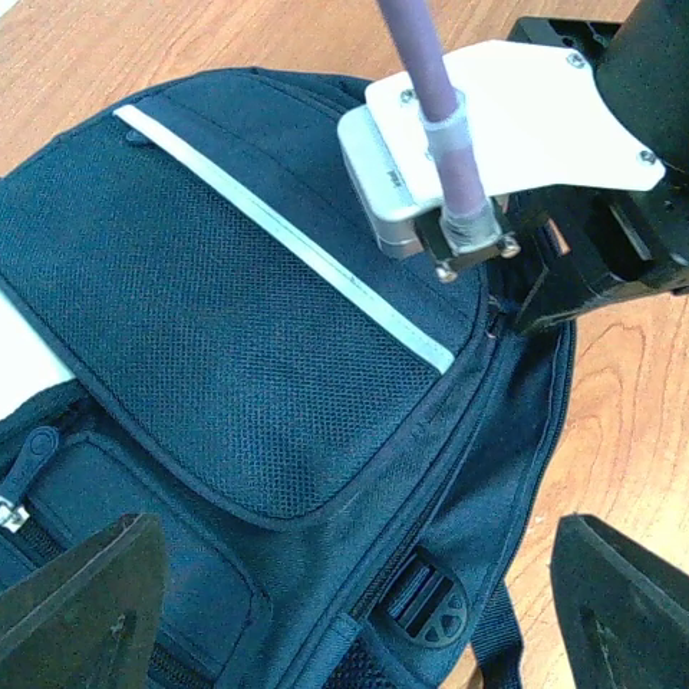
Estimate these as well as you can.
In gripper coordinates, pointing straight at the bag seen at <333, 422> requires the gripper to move down.
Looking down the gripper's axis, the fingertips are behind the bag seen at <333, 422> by 11.2 centimetres.
